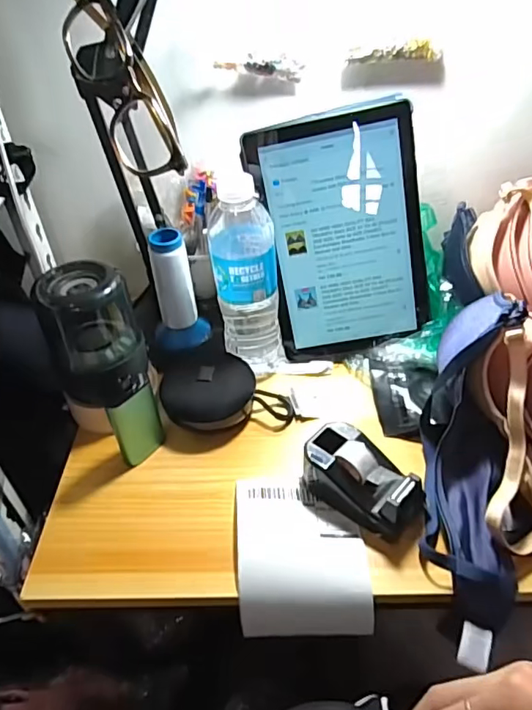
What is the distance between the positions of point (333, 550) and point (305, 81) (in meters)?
0.437

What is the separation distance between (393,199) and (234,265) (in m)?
0.169

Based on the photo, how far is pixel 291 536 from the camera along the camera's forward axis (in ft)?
1.368

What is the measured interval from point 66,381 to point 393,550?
1.088ft

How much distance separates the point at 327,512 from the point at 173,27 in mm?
480

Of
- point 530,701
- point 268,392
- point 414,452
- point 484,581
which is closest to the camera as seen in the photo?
point 530,701

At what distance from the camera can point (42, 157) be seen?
1.902ft

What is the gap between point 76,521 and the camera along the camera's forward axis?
1.449 ft

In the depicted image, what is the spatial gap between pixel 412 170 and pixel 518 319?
185 millimetres

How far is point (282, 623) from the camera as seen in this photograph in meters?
0.391

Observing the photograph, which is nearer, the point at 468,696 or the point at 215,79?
the point at 468,696

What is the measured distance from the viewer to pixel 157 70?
524 mm

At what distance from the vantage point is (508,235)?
1.674 ft

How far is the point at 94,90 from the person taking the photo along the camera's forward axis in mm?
444

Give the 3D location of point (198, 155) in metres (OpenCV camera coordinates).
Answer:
(-0.073, -0.216, 0.565)

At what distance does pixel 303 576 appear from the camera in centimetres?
39.9

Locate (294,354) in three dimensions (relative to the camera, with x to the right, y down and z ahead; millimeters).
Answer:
(33, 0, 618)

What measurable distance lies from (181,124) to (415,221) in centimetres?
26.3

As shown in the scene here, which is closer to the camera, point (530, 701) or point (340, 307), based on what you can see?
point (530, 701)

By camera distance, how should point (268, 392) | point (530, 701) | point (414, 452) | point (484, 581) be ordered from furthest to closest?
point (268, 392), point (414, 452), point (484, 581), point (530, 701)

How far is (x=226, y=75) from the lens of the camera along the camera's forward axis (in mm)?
522

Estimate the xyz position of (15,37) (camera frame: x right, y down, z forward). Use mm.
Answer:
(-241, -305, 501)

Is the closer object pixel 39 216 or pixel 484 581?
pixel 484 581
